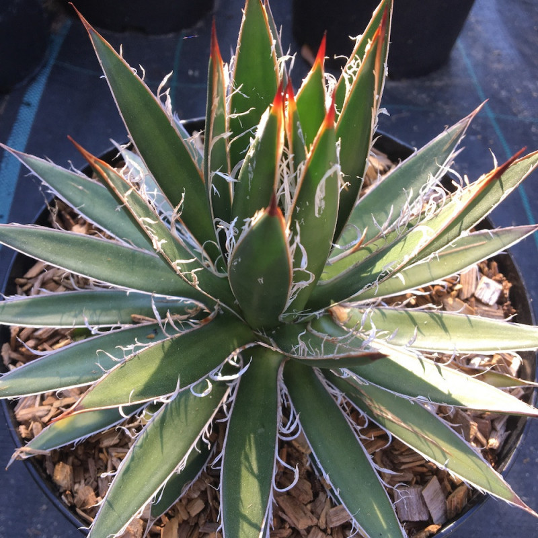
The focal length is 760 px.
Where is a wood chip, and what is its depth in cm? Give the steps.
Position in the image: (435, 500)
Opposite edges: (432, 477), (440, 524)
Size in the image = sqrt((440 - 432)^2 + (524 - 477)^2) = 48 px
True size ≈ 2.6 cm
Distance from the camera = focal length * true size / size in the image = 760 * 2.6 / 48 = 41.2 cm
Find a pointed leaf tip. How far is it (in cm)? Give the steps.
Position in the image: (214, 44)
Opposite edges: (213, 17), (218, 60)
Size in the image = sqrt((218 - 213)^2 + (60 - 17)^2) = 43 px
True size ≈ 1.8 cm
Distance from the camera = focal length * true size / size in the image = 760 * 1.8 / 43 = 31.8 cm
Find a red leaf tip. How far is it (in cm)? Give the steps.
Position in the image: (321, 52)
Opposite edges: (315, 68), (325, 31)
Size in the image = sqrt((325 - 315)^2 + (68 - 31)^2) = 38 px
True size ≈ 1.5 cm
Distance from the camera = focal length * true size / size in the image = 760 * 1.5 / 38 = 30.0 cm
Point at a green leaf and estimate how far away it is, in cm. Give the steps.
Position in the image: (157, 140)
Opposite edges: (81, 17), (212, 241)
Size in the image = sqrt((212 - 81)^2 + (241 - 17)^2) = 259 px
True size ≈ 12.0 cm
Distance from the camera = focal length * true size / size in the image = 760 * 12.0 / 259 = 35.2 cm
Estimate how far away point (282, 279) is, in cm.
31.1
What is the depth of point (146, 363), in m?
0.335
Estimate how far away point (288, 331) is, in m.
0.367
